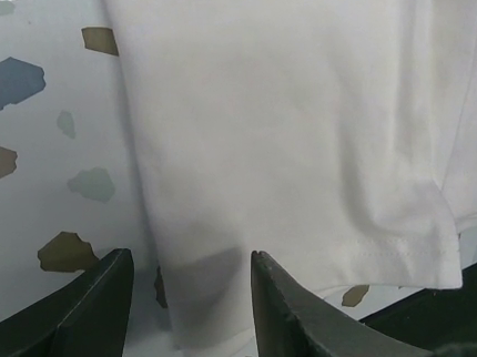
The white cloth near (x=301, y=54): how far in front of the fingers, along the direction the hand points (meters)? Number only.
0.062
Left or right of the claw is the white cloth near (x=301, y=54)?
right
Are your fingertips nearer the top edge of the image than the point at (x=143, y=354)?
yes
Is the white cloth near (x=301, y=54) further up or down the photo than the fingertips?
up
